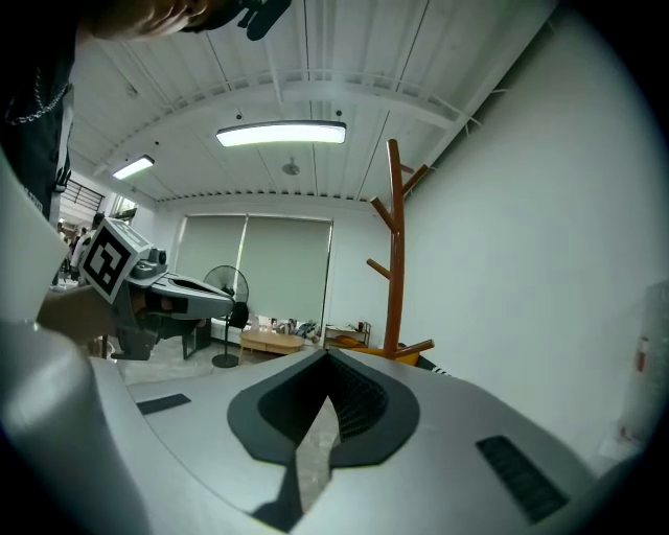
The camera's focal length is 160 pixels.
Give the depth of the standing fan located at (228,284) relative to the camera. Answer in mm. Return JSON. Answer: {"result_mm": 1975}
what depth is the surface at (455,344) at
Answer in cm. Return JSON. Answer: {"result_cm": 102.1}
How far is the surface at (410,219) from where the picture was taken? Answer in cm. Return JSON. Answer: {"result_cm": 206.4}
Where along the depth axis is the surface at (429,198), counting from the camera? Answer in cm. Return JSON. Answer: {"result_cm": 161.3}
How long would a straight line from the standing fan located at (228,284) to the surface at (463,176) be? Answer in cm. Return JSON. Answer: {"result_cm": 298.4}
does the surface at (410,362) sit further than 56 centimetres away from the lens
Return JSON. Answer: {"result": true}
